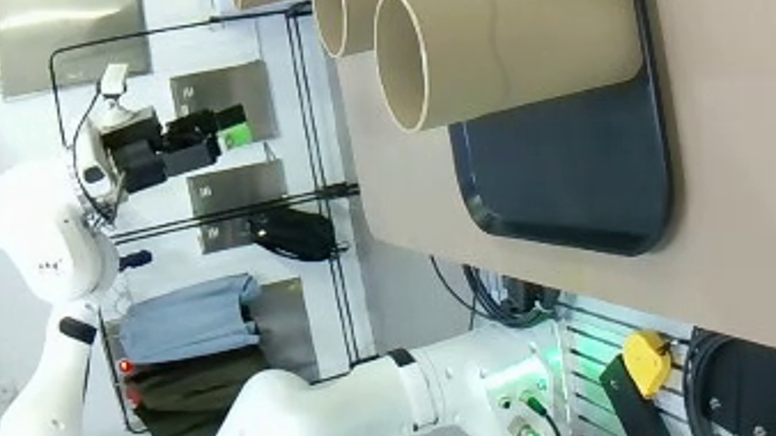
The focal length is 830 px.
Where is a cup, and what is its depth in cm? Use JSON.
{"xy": [467, 53], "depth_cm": 45.8}
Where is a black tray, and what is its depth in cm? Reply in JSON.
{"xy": [570, 173], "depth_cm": 64.7}
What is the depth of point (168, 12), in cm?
410.5
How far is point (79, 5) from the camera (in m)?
3.923
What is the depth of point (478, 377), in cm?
103.9
